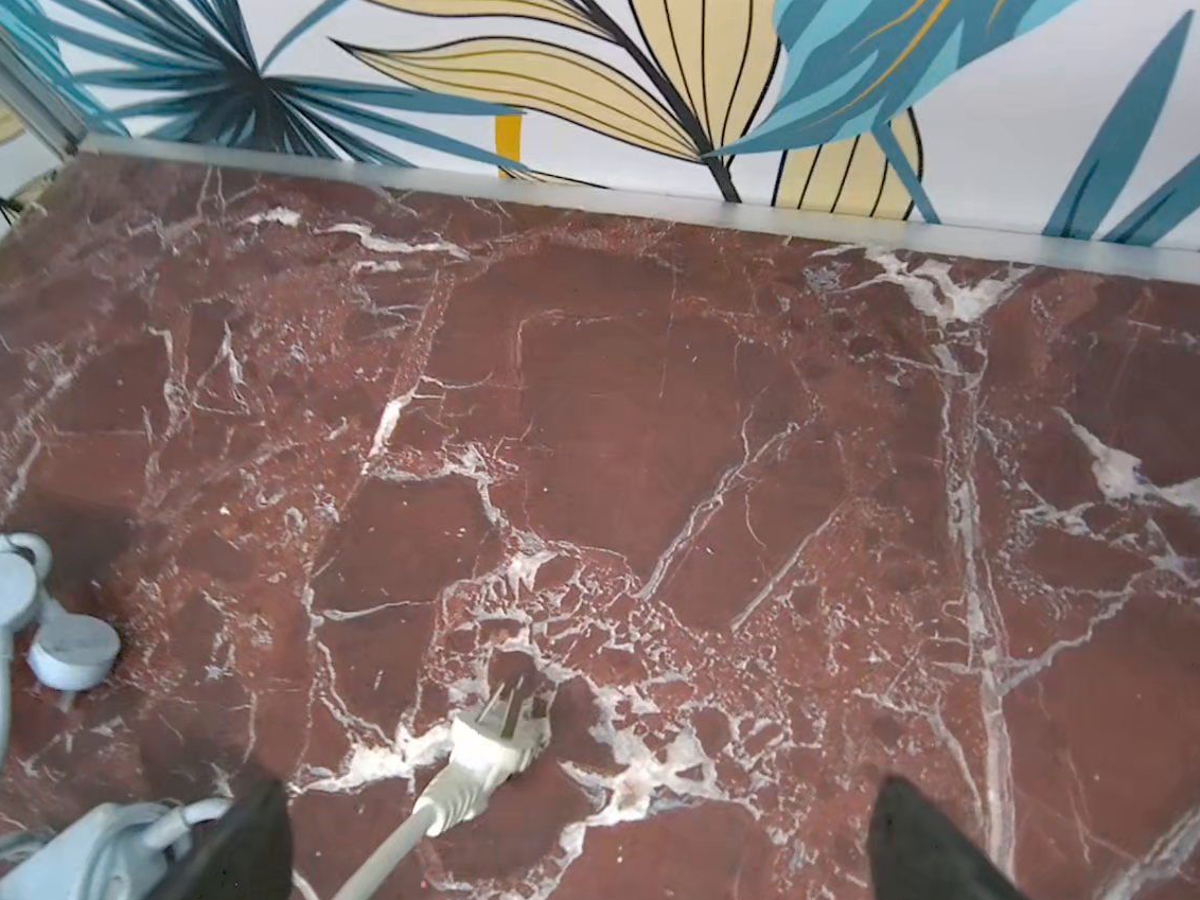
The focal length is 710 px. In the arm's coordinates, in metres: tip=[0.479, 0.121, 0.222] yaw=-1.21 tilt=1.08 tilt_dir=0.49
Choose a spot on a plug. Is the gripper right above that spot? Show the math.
Plug: at (495, 740)
Going straight down, the gripper lands at: (706, 888)
Gap right in the image ≈ -0.081 m
Gap up in the image ≈ 0.048 m
Image right, in the arm's axes = (cos(yaw), sin(yaw)) = (cos(-1.21), sin(-1.21)) = (0.353, -0.936)
Image up, in the arm's axes = (-sin(yaw), cos(yaw)) = (0.936, 0.353)
Move = gap right × image right + gap up × image up = -0.081 × (0.353, -0.936) + 0.048 × (0.936, 0.353) = (0.016, 0.093) m
Goal = tip + move = (0.479, 0.121) + (0.016, 0.093) = (0.495, 0.214) m
Distance to move = √(0.016² + 0.093²) = 0.094 m
Lined up (within 0.02 m)? 0.094 ≥ 0.02, so no
